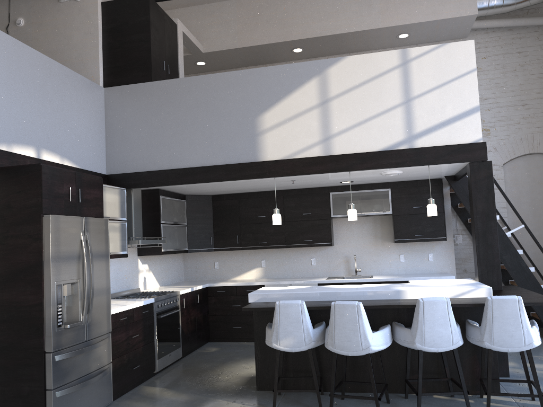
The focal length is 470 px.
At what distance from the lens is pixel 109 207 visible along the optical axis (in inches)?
205

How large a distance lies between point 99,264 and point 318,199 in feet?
12.3

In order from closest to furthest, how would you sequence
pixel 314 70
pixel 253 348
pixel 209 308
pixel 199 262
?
pixel 314 70, pixel 253 348, pixel 209 308, pixel 199 262

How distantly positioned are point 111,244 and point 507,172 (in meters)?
6.00

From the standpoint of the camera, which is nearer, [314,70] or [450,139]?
[450,139]

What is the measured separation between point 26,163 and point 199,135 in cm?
190

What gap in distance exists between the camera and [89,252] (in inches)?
164

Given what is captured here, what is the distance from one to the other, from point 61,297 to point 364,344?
2486mm

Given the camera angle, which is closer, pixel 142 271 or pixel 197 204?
pixel 142 271

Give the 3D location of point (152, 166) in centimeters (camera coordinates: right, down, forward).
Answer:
(-143, -53, 568)

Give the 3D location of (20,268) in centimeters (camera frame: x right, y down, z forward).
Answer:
(-202, 47, 378)

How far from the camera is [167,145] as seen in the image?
5658mm

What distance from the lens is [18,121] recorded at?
4415 millimetres

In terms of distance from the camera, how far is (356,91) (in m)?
5.20

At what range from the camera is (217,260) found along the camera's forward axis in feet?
25.8

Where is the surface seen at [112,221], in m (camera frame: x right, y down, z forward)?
(-1.77, 0.12, 5.25)

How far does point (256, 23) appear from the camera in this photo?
296 inches

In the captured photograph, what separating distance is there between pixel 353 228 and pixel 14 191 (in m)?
4.95

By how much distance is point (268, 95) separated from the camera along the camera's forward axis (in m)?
5.42

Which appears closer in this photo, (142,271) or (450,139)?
(450,139)

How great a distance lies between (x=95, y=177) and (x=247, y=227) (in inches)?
129

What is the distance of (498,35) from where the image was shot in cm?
749

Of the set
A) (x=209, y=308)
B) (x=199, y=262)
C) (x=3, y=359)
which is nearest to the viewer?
(x=3, y=359)
